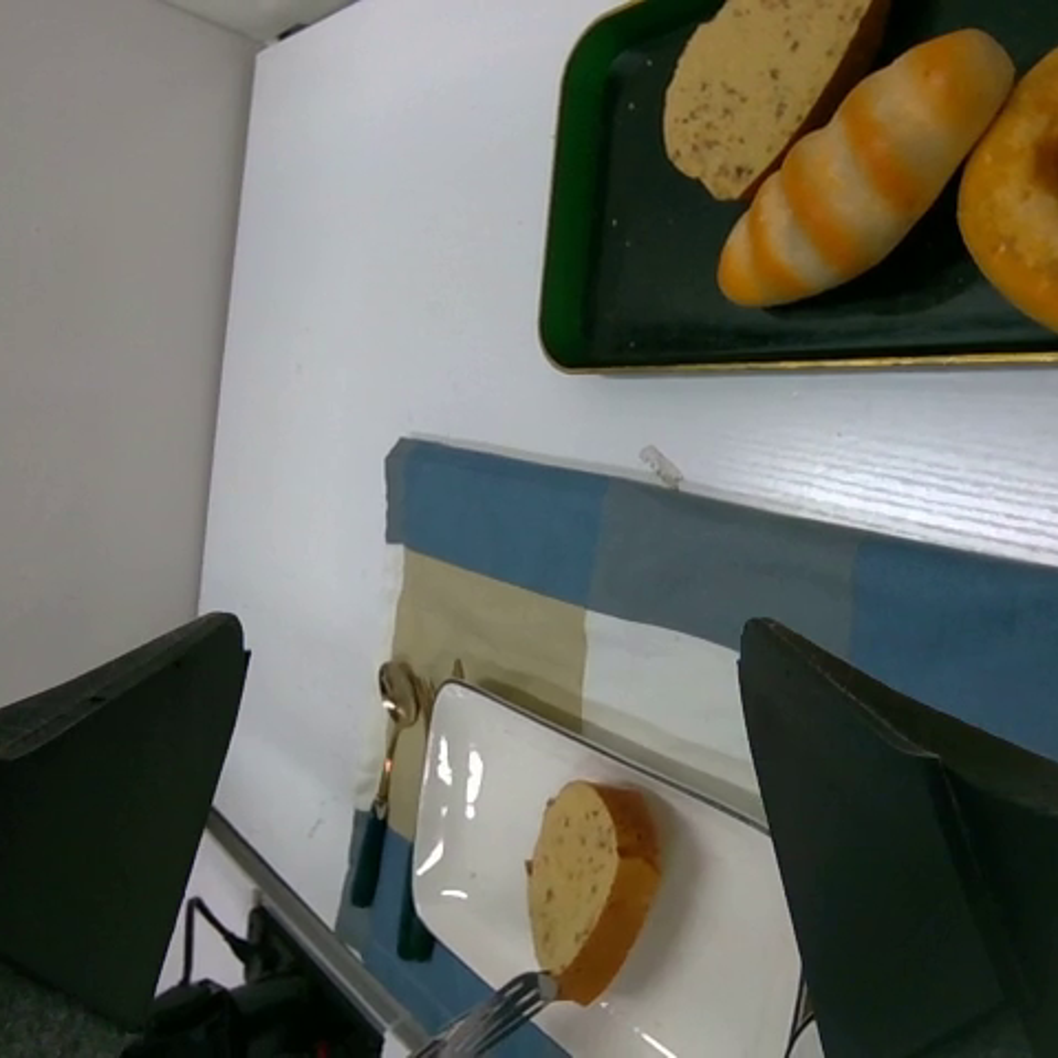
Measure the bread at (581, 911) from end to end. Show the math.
True size ≈ 10.0 cm
Edge pixels: (555, 999), (620, 788)
Apparent size = sqrt((620 - 555)^2 + (999 - 788)^2) = 221 px
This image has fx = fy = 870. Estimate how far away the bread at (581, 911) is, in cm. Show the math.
Distance = focal length * true size / apparent size = 870 * 10.0 / 221 = 39.4 cm
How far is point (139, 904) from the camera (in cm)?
11.1
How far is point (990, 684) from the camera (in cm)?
30.1
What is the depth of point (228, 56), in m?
0.786
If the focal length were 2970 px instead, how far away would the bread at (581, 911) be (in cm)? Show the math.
Distance = focal length * true size / apparent size = 2970 * 10.0 / 221 = 134.4 cm
